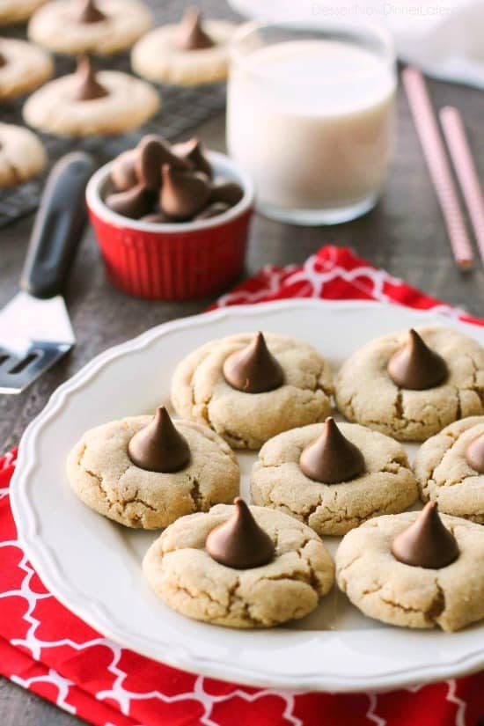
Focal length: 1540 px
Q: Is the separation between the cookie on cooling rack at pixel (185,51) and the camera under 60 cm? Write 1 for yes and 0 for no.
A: 0
